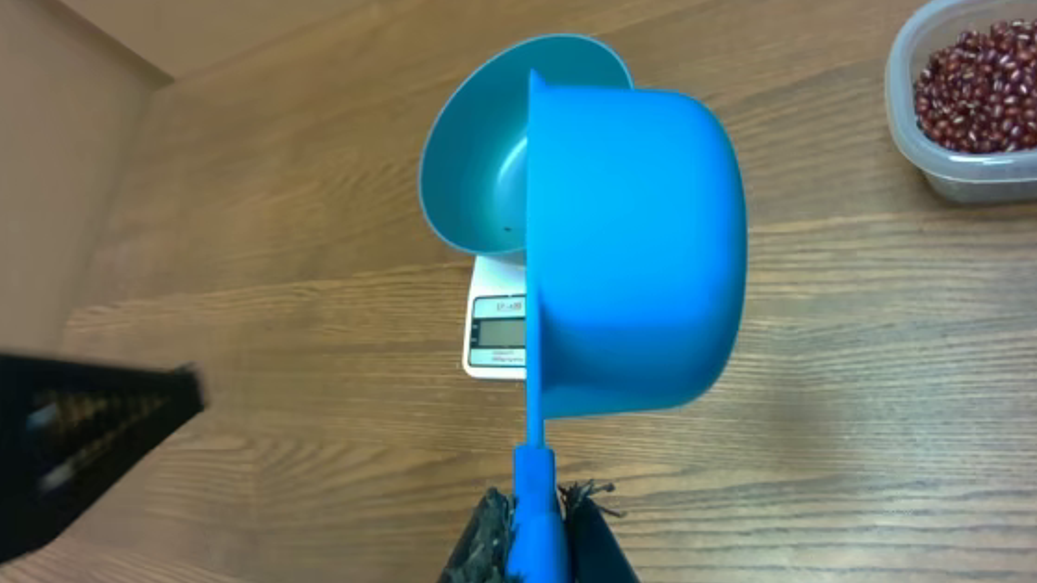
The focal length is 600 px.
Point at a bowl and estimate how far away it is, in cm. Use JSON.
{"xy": [475, 147], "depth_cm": 47.0}
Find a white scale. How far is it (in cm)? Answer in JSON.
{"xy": [496, 316], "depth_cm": 46.6}
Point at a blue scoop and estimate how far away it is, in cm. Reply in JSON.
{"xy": [637, 199], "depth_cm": 10.8}
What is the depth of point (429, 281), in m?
0.539
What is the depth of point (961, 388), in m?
0.327
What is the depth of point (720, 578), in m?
0.351
